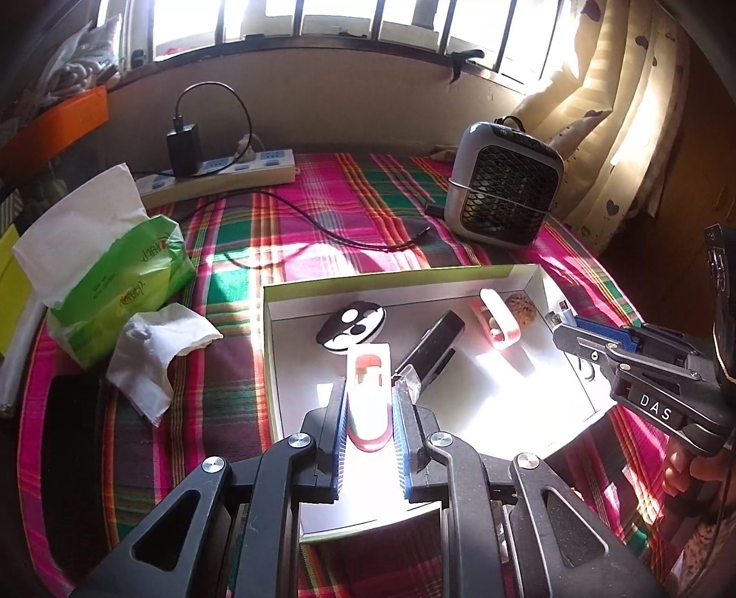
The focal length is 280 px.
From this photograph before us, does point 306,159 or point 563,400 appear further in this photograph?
point 306,159

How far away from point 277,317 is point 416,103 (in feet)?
1.647

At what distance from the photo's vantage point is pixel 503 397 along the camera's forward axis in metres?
0.178

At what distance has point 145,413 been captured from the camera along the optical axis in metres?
0.128

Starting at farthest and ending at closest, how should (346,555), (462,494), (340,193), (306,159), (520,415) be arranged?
(306,159)
(340,193)
(520,415)
(346,555)
(462,494)

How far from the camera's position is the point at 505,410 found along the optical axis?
172 mm

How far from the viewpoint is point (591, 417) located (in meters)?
0.167

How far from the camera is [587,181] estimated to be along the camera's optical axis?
52.0 cm

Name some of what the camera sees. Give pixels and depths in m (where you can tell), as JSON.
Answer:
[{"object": "box", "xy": [272, 349]}, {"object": "pink-and-white clip", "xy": [368, 395], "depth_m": 0.108}]

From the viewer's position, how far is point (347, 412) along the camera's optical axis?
0.104m

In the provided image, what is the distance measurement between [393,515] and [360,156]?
48.9 centimetres

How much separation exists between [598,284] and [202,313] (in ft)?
1.517

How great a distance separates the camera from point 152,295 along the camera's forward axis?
0.550 ft

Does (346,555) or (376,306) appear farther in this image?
(376,306)

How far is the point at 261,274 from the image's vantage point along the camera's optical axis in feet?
0.731

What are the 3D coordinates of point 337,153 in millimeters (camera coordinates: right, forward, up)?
(-51, 432, 275)

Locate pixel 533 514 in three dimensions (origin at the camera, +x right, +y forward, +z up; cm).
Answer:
(3.7, 4.3, -4.5)

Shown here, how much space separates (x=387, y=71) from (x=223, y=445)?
0.581m
